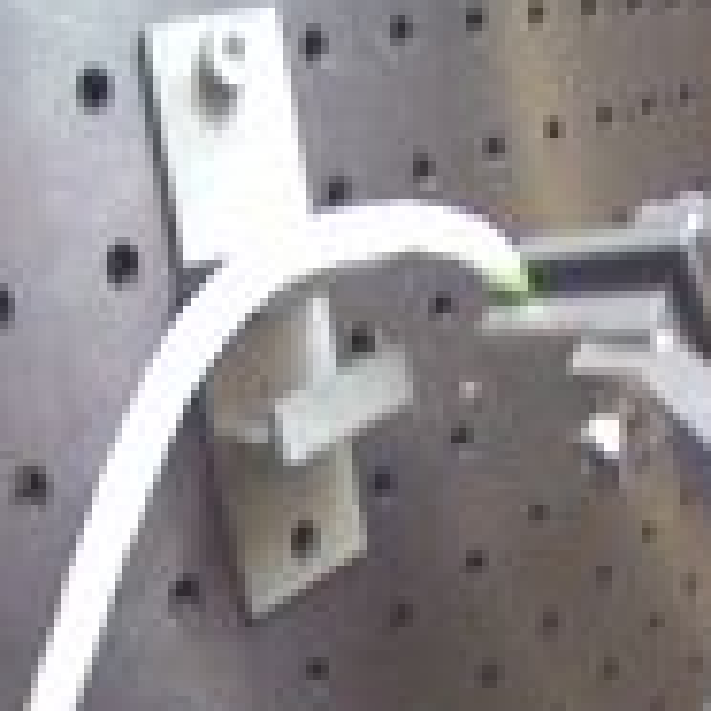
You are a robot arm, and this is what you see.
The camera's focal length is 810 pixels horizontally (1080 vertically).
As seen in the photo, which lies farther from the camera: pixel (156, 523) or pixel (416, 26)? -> The farther one is pixel (416, 26).
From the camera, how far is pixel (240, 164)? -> It's about 0.152 m away.
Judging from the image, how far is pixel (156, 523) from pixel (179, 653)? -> Estimated: 0.020 m.
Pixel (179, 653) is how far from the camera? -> Its depth is about 0.150 m.
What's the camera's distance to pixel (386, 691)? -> About 0.182 m.
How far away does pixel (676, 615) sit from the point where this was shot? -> Depth: 0.259 m.
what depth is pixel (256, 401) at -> The depth is 0.153 m.
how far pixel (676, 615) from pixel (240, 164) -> About 0.196 m apart.
